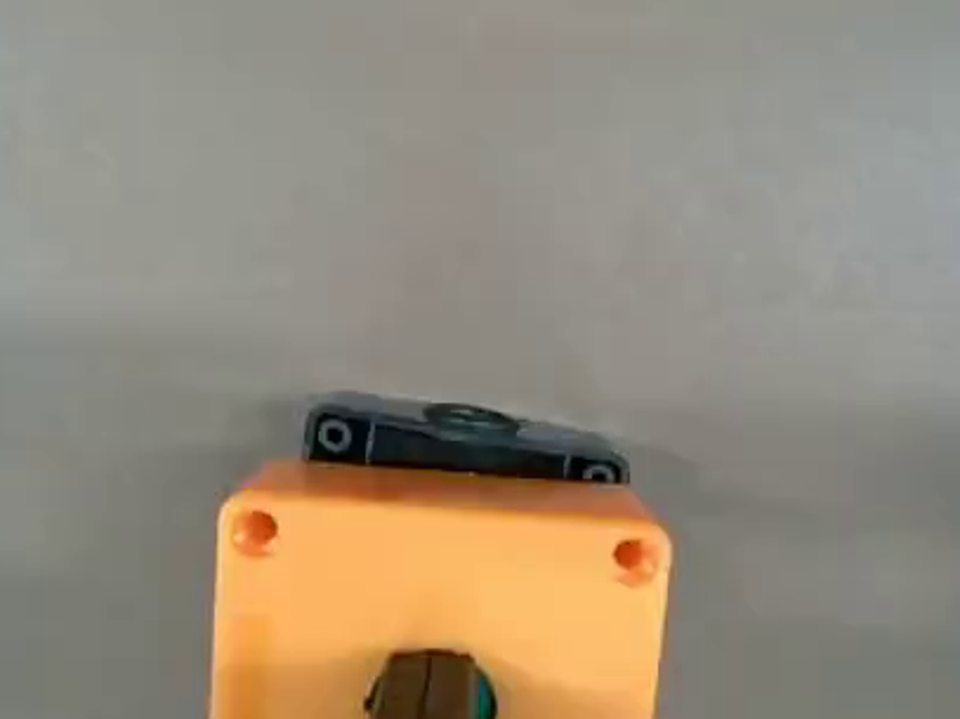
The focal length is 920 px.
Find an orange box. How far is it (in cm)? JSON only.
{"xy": [350, 564], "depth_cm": 15.3}
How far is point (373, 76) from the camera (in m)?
0.216
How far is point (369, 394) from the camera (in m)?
0.225
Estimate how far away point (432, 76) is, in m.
0.217
